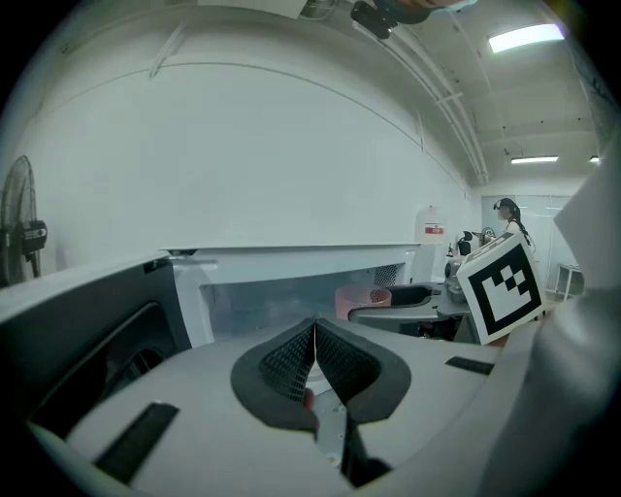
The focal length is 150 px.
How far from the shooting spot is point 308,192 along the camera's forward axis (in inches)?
30.81

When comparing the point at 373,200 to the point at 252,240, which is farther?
the point at 373,200

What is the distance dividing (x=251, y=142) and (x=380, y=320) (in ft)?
2.827

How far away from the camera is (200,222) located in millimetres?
573

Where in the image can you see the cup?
[354, 301]

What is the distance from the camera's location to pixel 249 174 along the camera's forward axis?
0.640 m

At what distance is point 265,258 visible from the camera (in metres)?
0.119

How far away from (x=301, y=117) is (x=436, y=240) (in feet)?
4.931

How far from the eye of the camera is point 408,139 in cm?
118.0

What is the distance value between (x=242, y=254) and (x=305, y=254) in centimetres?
5.5

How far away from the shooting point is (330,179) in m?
0.832

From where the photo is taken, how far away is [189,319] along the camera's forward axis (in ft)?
0.301

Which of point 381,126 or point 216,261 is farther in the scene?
point 381,126

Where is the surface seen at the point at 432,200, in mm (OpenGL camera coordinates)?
(1473, 581, -1455)

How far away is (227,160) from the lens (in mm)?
583

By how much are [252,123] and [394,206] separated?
1167 mm

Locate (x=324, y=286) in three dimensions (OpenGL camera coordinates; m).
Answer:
(0.038, -0.119, -0.436)

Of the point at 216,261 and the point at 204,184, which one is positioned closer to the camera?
the point at 216,261
